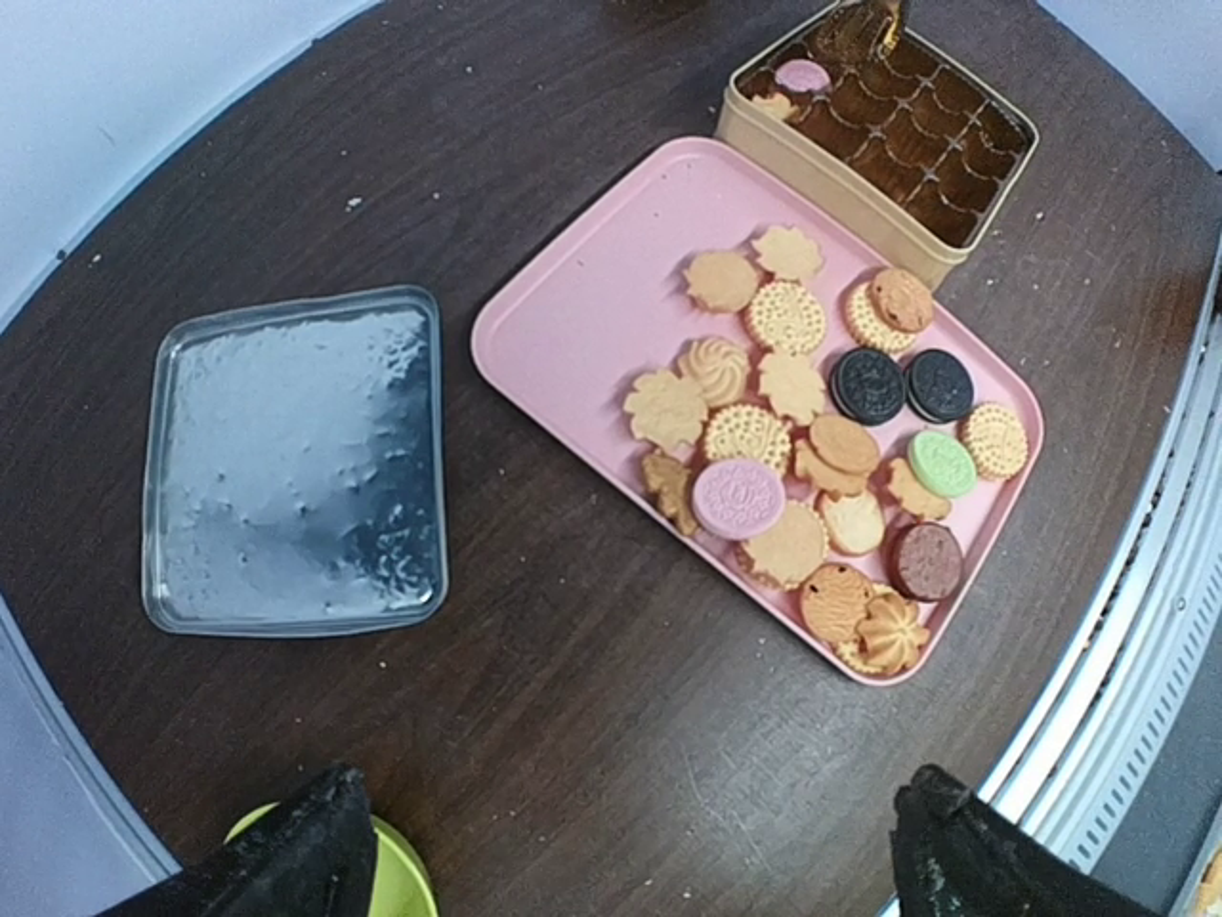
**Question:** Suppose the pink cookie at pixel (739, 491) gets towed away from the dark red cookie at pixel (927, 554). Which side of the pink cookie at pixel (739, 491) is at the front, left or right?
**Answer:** left

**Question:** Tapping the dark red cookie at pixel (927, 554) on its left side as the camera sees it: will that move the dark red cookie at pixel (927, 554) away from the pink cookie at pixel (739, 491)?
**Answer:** yes

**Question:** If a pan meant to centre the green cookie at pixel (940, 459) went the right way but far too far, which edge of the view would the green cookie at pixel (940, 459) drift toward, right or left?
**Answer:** left

